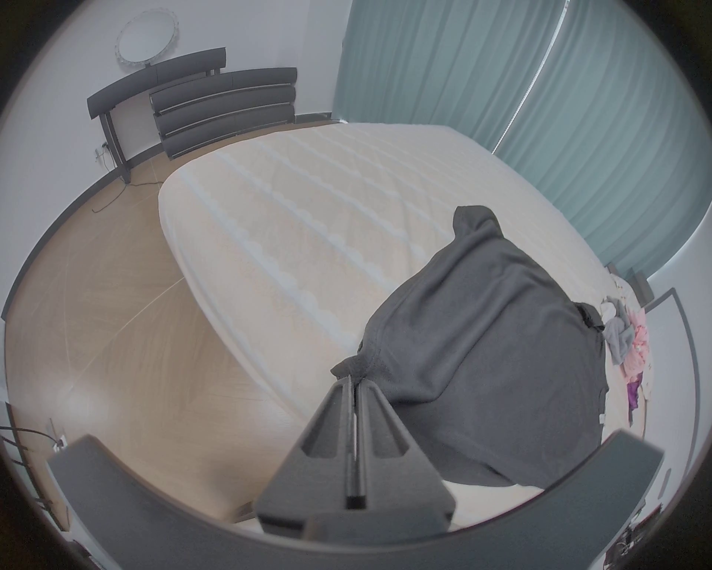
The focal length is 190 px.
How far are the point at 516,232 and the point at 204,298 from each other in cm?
61.2

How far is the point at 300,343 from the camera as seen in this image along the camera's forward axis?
164 millimetres

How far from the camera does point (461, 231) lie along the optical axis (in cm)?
26.6

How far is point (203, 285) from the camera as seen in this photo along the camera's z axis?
0.612 feet

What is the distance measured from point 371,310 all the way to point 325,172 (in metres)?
0.253

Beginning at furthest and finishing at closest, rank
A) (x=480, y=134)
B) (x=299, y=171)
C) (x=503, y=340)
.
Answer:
(x=480, y=134)
(x=299, y=171)
(x=503, y=340)

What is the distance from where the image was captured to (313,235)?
0.221 metres

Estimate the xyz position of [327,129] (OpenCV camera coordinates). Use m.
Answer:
(-0.074, -0.407, 0.417)

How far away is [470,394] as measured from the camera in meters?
0.149

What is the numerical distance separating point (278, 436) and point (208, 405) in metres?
0.218

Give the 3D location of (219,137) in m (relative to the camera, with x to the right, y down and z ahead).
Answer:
(-1.085, -1.174, 1.086)

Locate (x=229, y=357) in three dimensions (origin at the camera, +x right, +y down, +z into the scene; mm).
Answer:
(-374, 216, 485)

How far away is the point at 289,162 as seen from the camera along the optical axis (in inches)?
11.62

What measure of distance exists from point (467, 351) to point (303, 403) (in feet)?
0.533

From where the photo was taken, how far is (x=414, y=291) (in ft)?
0.610

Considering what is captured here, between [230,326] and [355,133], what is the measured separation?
0.553 metres

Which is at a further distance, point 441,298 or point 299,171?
point 299,171

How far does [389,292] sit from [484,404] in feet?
0.492

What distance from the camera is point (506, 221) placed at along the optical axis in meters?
0.374

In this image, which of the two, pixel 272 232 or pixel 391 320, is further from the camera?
pixel 272 232

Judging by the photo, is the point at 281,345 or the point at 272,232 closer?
the point at 281,345

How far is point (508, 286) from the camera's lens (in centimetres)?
20.5

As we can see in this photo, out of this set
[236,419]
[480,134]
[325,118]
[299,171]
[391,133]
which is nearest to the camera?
[299,171]
